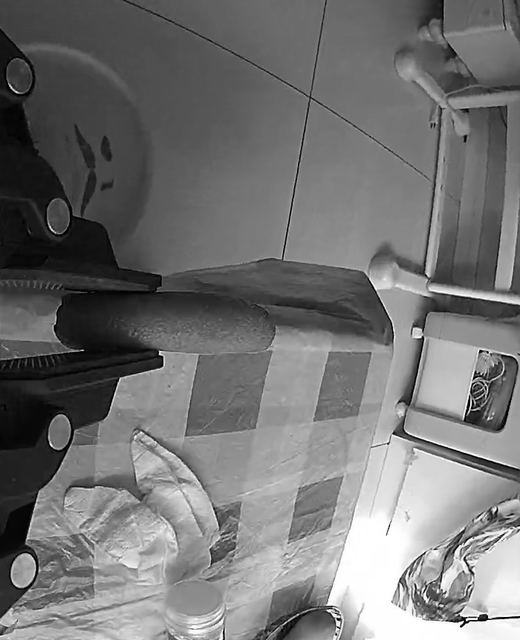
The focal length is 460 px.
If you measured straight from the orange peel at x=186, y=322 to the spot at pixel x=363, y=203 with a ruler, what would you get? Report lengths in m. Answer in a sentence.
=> I'd say 0.987 meters.
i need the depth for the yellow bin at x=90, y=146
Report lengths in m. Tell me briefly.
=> About 0.459 meters from the camera.
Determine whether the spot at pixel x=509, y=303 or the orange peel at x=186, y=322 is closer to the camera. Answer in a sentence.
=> The closer one is the orange peel at x=186, y=322.
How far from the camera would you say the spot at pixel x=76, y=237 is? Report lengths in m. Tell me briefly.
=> Close to 0.090 meters.
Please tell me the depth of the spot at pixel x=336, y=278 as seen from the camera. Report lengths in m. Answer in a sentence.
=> The spot at pixel x=336, y=278 sits about 0.511 meters away.
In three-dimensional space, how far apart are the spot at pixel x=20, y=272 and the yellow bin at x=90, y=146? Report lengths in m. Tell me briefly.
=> Roughly 0.451 meters.
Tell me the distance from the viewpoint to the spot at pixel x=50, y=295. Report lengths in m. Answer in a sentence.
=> Its depth is about 0.199 meters.
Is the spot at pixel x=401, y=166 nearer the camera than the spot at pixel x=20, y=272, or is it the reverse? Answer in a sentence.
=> The spot at pixel x=20, y=272 is closer.
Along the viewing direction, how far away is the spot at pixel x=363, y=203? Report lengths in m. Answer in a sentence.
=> That's 1.033 meters.
